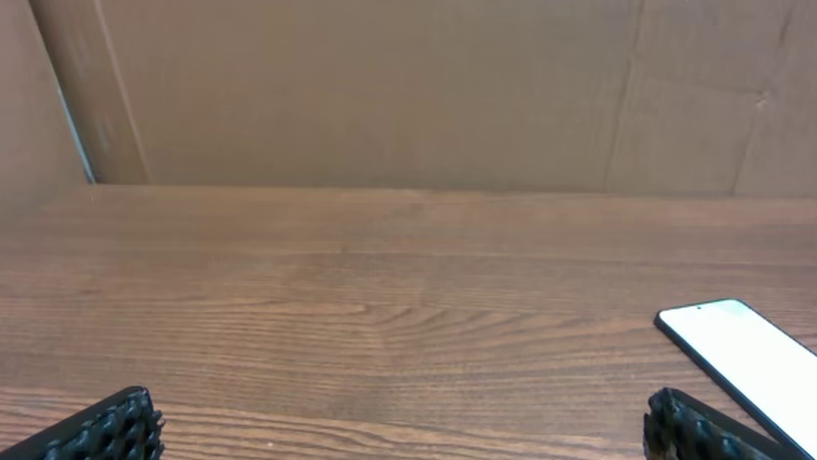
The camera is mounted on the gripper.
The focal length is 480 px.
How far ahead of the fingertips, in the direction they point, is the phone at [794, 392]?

About 6.2 inches along the axis.

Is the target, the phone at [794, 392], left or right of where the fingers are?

Right, judging by the image.

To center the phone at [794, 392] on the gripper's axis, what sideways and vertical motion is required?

Go 10.1 inches to the right and 5.6 inches down.

